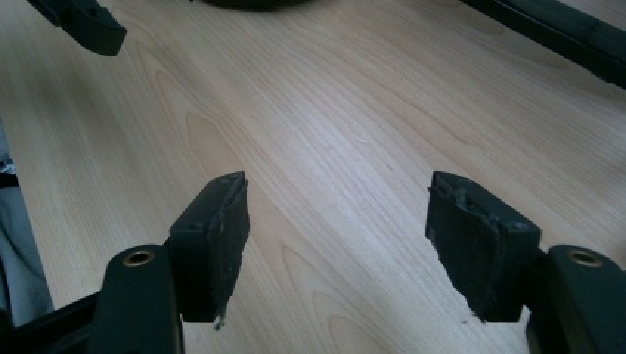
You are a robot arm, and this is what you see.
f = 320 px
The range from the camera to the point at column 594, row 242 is 165 mm.
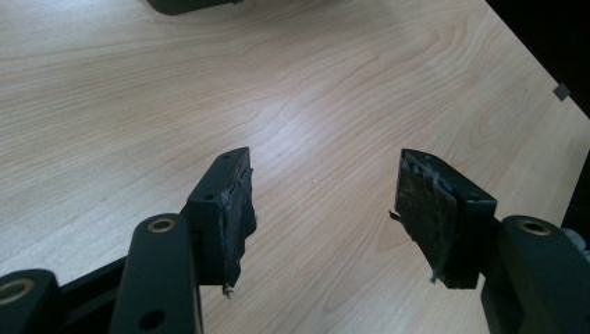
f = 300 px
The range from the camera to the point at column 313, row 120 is 236 mm.
